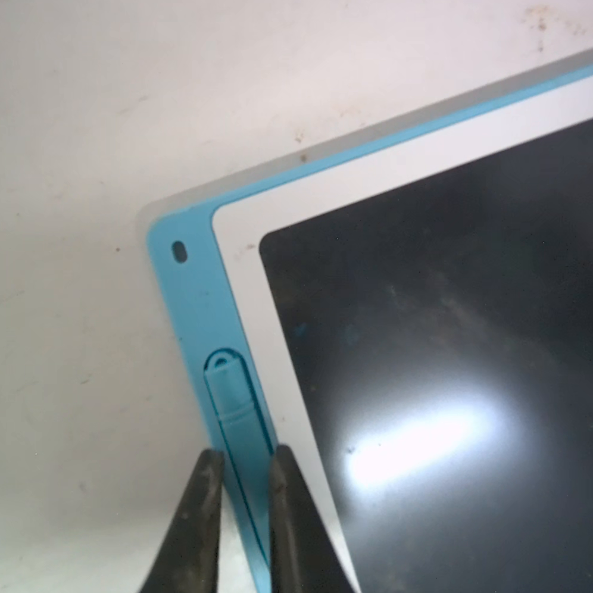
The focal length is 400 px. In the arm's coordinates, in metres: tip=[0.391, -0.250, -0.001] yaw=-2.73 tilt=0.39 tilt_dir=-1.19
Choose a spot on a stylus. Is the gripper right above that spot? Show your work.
Stylus: pixel (230, 389)
Where the gripper would land: (247, 467)
Offset right in the picture ≈ -0.003 m
Offset up in the picture ≈ 0.022 m
Picture right, in the arm's axes = (cos(yaw), sin(yaw)) = (cos(-2.73), sin(-2.73)) = (-0.916, -0.400)
Picture up, in the arm's axes = (-sin(yaw), cos(yaw)) = (0.400, -0.916)
Move = offset right × picture right + offset up × picture up = -0.003 × (-0.916, -0.400) + 0.022 × (0.400, -0.916) = (0.012, -0.019) m
Target = tip + move = (0.391, -0.250) + (0.012, -0.019) = (0.403, -0.269) m
Length of the move = √(0.012² + (-0.019)²) = 0.022 m
Lined up (within 0.02 m)? 0.022 ≥ 0.02, so no
